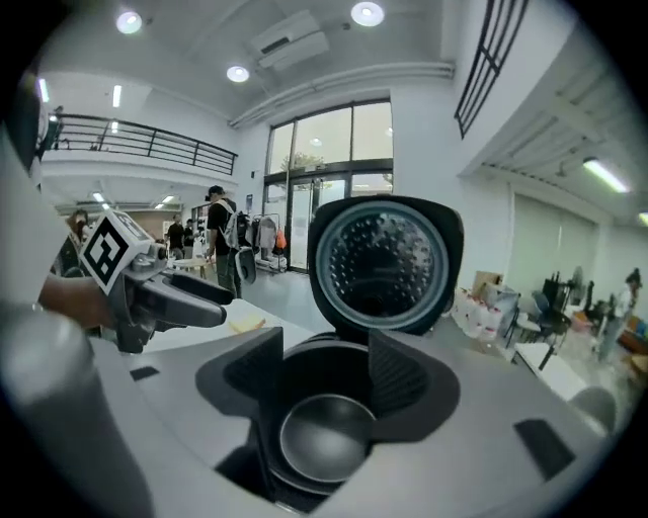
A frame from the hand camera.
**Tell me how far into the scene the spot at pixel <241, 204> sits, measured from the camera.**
Approximately 430.5 cm.

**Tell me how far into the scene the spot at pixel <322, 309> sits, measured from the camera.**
Approximately 30.1 cm.

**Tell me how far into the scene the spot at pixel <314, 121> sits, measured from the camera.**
Approximately 330.5 cm.

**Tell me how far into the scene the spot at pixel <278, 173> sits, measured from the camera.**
Approximately 384.9 cm.

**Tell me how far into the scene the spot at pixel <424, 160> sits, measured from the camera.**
Approximately 224.2 cm.

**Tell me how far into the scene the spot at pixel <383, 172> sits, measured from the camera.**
Approximately 282.2 cm.

